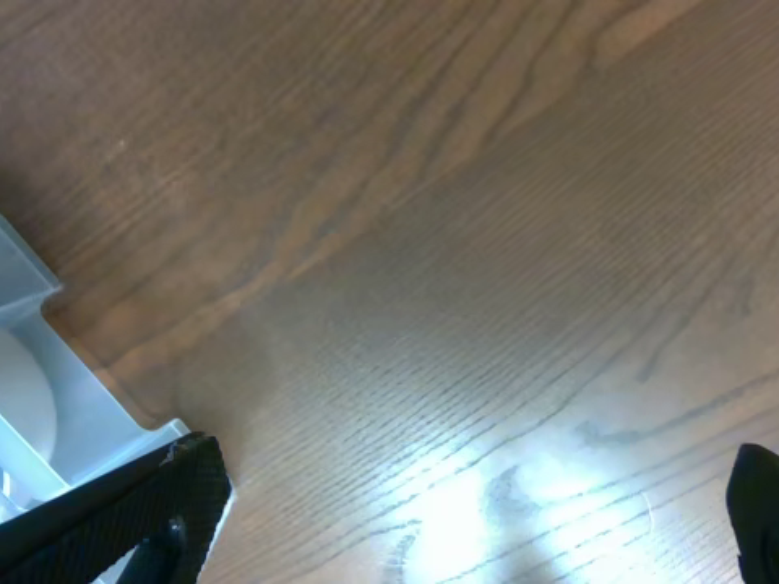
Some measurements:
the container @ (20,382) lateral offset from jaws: 25 cm left
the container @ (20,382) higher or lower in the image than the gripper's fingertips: higher
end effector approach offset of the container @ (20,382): 17 cm
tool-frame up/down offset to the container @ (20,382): 10 cm down
